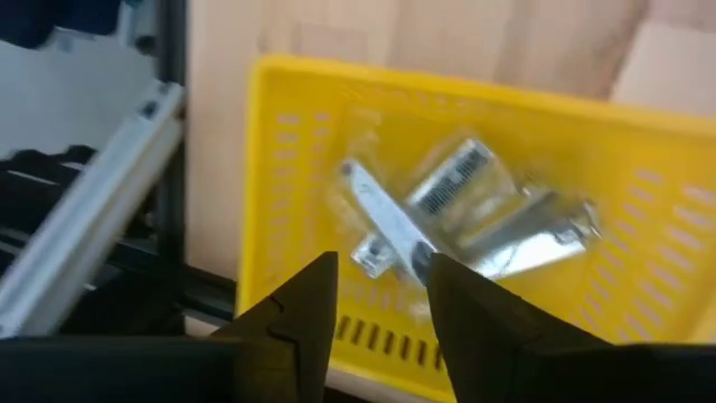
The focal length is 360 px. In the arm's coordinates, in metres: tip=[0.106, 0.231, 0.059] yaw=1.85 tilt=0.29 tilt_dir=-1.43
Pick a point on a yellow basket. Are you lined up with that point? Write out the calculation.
Yellow basket: pixel (628, 155)
Spot straight below the gripper: (410, 218)
Gap right in the image ≈ 0.079 m
Gap up in the image ≈ 0.027 m
Image right, in the arm's axes = (cos(yaw), sin(yaw)) = (cos(1.85), sin(1.85)) = (-0.276, 0.961)
Image up, in the arm's axes = (-sin(yaw), cos(yaw)) = (-0.961, -0.276)
Move = gap right · image right + gap up · image up = 0.079 · (-0.276, 0.961) + 0.027 · (-0.961, -0.276) = (-0.048, 0.068) m
Goal = tip + move = (0.106, 0.231) + (-0.048, 0.068) = (0.058, 0.299) m
Length of the move = √((-0.048)² + 0.068²) = 0.083 m
Lined up (within 0.02 m)? 0.083 ≥ 0.02, so no
